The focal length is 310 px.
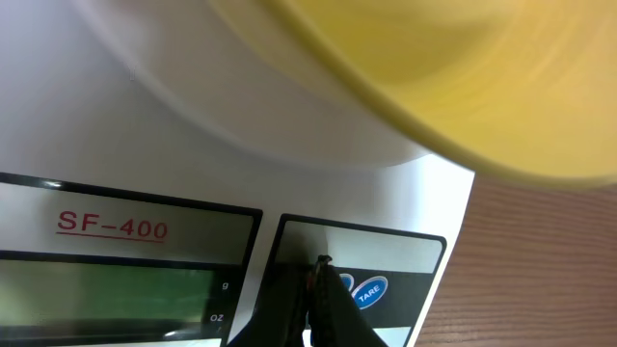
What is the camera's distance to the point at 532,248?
0.178 m

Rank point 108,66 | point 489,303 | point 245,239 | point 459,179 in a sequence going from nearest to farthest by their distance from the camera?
point 108,66 → point 245,239 → point 459,179 → point 489,303

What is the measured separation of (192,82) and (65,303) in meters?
0.060

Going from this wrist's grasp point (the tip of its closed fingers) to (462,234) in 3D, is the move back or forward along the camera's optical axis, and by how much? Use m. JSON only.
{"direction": "forward", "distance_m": 0.056}

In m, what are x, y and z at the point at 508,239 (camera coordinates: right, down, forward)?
(0.106, 0.035, 0.167)

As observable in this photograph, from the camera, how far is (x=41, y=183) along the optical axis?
0.065m

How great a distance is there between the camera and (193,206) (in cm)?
7.8

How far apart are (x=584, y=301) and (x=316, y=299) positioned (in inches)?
9.23

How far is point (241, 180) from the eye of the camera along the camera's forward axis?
8.1cm

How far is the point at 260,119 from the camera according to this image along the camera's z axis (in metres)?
0.080

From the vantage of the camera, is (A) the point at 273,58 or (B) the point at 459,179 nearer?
(A) the point at 273,58

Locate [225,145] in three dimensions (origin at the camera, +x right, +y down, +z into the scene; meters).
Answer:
(-0.021, -0.007, 0.078)

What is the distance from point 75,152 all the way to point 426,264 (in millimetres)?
112

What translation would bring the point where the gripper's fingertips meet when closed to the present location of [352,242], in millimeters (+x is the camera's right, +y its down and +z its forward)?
(14, -12, 4)

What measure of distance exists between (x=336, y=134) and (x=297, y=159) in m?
0.013

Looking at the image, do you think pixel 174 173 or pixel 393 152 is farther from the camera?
pixel 393 152

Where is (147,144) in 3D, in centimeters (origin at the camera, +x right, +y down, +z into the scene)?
(-3.7, -0.7, 7.1)

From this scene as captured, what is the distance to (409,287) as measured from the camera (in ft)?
0.379

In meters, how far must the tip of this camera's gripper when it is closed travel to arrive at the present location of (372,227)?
0.027

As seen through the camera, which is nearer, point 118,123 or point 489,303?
point 118,123

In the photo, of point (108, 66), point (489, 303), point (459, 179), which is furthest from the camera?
point (489, 303)

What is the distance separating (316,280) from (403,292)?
0.046 metres

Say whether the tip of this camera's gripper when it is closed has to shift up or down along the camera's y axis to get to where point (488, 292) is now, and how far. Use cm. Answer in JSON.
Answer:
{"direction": "down", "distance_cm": 3.0}

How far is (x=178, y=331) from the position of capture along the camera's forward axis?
8.6 cm

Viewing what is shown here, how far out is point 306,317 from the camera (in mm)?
87

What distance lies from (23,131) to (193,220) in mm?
38

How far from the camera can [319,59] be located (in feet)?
0.272
